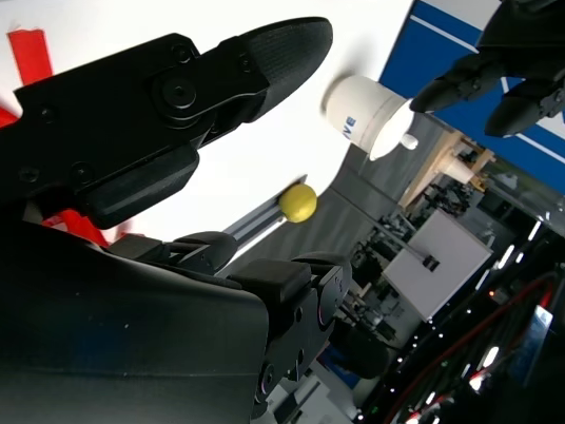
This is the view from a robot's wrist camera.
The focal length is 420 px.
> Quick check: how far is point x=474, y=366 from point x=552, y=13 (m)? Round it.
4.5 m.
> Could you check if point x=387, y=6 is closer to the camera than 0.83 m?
Yes.
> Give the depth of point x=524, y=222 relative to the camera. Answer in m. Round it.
4.4 m.
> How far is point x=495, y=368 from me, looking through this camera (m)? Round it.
4.0 m.
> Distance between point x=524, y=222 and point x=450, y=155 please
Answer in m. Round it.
3.6 m.
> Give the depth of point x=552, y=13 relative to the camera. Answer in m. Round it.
0.3 m.
